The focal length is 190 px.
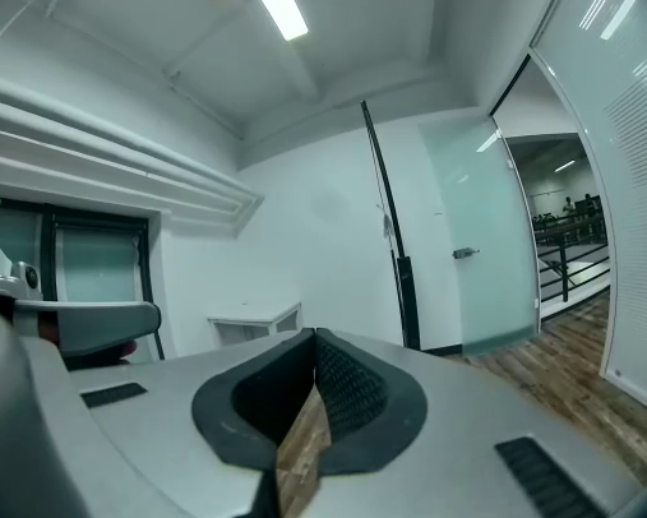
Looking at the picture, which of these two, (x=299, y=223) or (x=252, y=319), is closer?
(x=252, y=319)

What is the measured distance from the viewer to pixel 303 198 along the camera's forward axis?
2.064m

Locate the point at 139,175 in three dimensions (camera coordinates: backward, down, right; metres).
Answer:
(-1.089, -0.636, -1.495)

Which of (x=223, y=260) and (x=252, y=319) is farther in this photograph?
(x=223, y=260)

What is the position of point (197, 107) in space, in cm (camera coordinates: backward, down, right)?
(-161.4, -178.0, -151.8)

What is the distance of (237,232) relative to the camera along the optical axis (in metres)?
2.363

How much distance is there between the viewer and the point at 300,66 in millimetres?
1512

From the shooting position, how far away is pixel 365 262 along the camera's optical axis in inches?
74.67

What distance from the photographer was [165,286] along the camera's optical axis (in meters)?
1.369

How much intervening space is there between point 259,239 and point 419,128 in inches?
86.82

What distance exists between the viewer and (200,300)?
5.779ft

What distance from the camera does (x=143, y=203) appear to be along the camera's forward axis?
122.7 centimetres

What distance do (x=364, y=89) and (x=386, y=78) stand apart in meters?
0.329

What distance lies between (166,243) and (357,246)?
1.810m

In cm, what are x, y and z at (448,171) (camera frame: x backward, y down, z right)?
(-158.0, -81.6, 123.1)

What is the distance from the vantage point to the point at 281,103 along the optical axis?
2.124 m

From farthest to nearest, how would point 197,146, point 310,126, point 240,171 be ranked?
point 240,171
point 310,126
point 197,146

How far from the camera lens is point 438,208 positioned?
1.649 metres

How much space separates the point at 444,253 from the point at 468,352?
3.436 ft

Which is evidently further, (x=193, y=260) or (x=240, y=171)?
(x=240, y=171)

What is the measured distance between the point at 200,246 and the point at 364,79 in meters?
2.827

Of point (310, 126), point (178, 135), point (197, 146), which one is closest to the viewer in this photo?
point (178, 135)

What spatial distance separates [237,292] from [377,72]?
11.010 feet
